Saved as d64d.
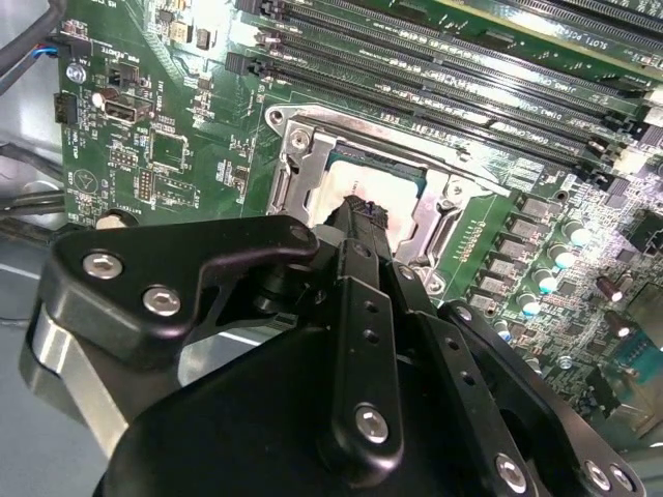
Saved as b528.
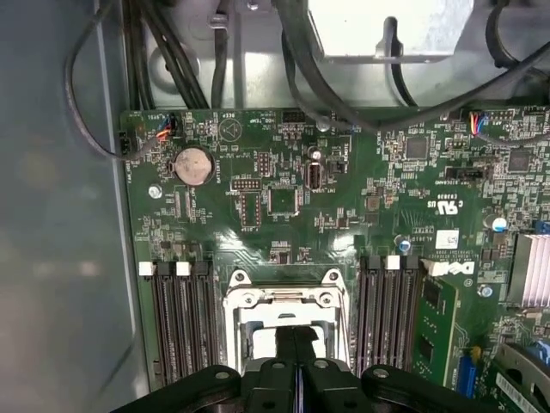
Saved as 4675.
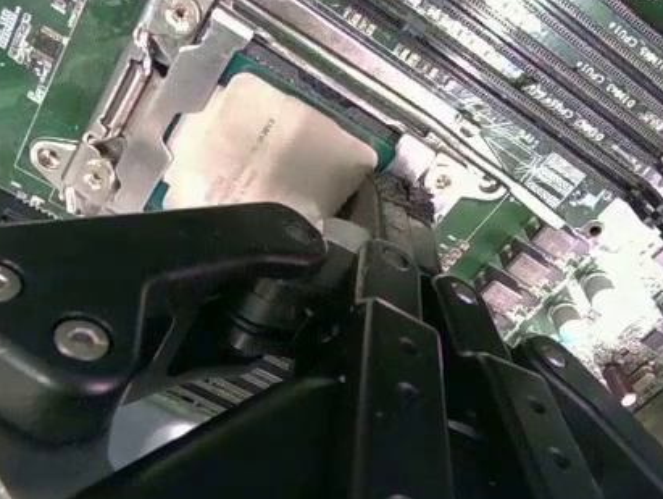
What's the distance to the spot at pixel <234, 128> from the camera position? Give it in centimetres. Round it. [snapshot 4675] Roughly 15 centimetres.
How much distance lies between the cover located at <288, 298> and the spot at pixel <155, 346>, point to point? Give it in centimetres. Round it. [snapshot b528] Roughly 9 centimetres.
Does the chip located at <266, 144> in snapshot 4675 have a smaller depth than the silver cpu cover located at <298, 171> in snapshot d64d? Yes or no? Yes.
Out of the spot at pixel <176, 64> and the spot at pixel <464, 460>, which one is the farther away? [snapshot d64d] The spot at pixel <176, 64>.
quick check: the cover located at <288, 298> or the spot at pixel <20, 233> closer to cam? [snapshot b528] The spot at pixel <20, 233>.
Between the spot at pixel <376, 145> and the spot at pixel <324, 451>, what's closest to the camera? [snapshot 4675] The spot at pixel <324, 451>.
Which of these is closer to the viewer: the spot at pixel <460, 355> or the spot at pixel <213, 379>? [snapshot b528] The spot at pixel <213, 379>.
